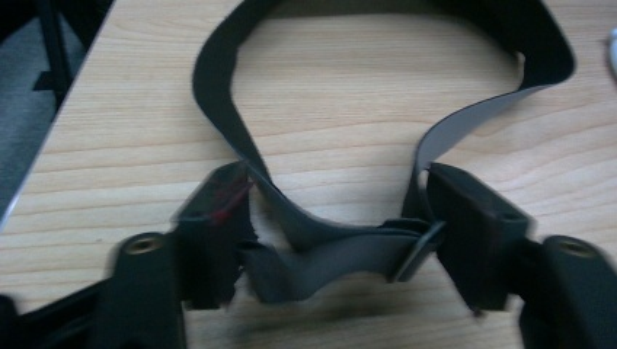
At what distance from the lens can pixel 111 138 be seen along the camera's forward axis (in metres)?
0.144

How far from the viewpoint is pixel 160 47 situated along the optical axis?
18.2 cm

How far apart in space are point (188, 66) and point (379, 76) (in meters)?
0.103

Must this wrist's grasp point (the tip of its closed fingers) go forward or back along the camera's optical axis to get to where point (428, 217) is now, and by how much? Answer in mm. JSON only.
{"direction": "back", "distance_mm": 24}

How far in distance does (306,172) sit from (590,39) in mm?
184

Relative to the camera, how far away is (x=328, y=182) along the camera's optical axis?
0.428 feet

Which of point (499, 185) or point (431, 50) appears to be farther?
point (431, 50)

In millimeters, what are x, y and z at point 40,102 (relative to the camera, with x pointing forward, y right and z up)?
(1098, -942, 255)

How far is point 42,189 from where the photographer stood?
0.129 meters

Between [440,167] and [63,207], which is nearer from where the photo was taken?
[440,167]

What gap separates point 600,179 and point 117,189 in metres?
0.197

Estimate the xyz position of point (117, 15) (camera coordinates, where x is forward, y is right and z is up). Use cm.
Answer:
(20.2, -12.4, 10.3)

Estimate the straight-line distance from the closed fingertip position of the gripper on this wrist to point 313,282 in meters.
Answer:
0.036

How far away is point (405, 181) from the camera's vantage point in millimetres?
130

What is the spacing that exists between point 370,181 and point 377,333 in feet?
0.187

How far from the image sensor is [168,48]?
181 millimetres

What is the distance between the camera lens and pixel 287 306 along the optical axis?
0.099m

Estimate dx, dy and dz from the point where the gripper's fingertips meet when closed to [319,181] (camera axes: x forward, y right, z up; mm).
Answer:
(17, -5, 5)

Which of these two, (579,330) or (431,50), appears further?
(431,50)

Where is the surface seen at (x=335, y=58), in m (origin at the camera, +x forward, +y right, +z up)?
(0.169, 0.014, 0.062)

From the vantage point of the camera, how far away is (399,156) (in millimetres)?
137

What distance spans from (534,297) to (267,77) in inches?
5.55

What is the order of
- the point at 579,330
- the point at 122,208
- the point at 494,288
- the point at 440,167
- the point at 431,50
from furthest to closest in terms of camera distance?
the point at 431,50, the point at 122,208, the point at 440,167, the point at 494,288, the point at 579,330

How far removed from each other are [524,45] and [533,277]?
0.145 meters

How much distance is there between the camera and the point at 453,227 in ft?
0.271

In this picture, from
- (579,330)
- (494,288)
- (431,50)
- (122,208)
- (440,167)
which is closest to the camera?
(579,330)

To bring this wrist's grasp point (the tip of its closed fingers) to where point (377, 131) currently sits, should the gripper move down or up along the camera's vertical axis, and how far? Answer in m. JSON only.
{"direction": "up", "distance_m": 0.027}
